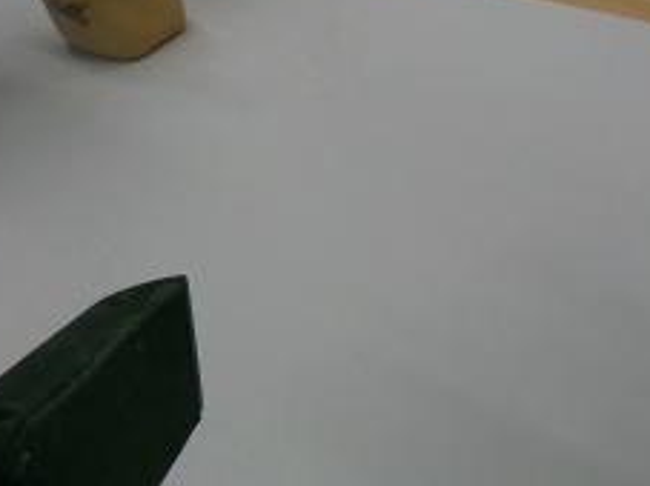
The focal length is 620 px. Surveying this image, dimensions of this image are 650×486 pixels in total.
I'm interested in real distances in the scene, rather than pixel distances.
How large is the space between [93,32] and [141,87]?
4.8 centimetres

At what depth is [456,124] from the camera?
0.31 meters

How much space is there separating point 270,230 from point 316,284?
4.1 cm

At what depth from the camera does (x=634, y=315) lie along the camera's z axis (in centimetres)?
21.2

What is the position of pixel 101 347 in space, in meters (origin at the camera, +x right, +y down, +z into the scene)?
(-0.024, 0.012, 0.072)

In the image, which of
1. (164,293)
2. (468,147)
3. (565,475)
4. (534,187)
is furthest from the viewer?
(468,147)

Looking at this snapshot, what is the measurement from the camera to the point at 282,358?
9.09 inches

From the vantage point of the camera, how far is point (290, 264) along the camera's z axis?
0.26 m

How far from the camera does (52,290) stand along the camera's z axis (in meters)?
0.28

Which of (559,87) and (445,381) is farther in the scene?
(559,87)

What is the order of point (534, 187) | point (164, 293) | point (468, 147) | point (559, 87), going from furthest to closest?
point (559, 87)
point (468, 147)
point (534, 187)
point (164, 293)

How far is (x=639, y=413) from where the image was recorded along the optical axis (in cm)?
18.7

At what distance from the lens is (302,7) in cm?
43.7

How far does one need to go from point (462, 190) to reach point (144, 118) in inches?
7.37

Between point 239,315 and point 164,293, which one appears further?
point 239,315

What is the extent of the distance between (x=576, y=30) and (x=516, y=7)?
4.9 cm

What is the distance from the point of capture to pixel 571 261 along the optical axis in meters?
0.24

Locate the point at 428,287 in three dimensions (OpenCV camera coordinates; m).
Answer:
(0.041, 0.017, 0.241)

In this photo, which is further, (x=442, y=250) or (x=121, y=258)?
(x=121, y=258)

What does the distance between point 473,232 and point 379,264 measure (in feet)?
0.14

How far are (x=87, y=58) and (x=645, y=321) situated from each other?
372mm

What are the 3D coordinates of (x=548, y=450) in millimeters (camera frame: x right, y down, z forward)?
(70, 65, 185)

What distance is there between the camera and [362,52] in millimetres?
381
